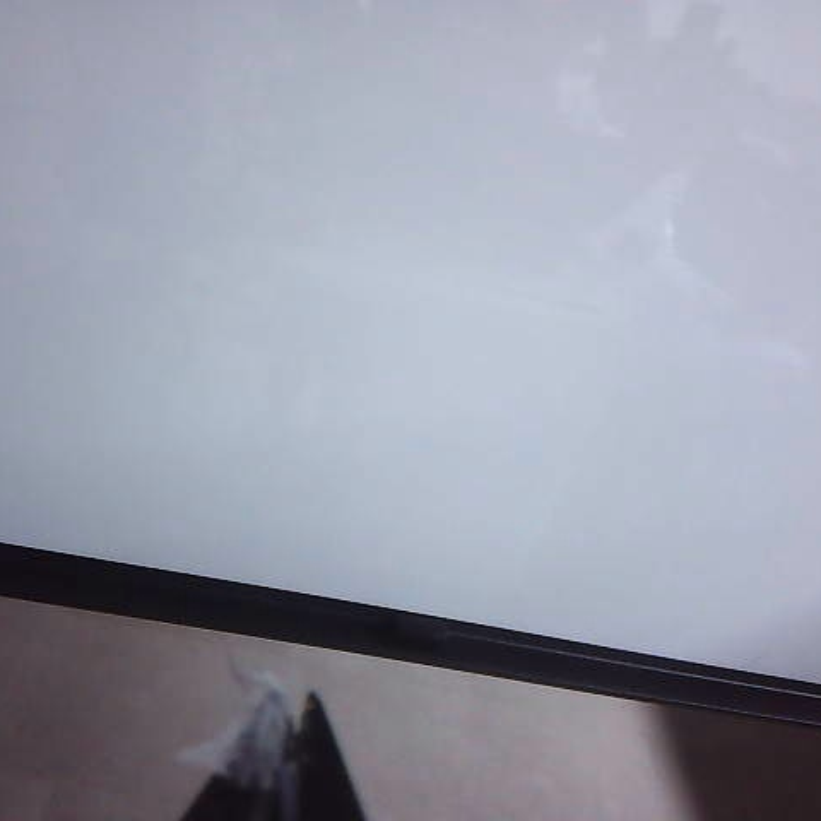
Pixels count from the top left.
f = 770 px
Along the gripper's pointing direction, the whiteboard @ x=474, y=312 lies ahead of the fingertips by 307 millimeters.
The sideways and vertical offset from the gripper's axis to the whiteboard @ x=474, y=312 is 62 millimeters to the right and 67 millimeters down.
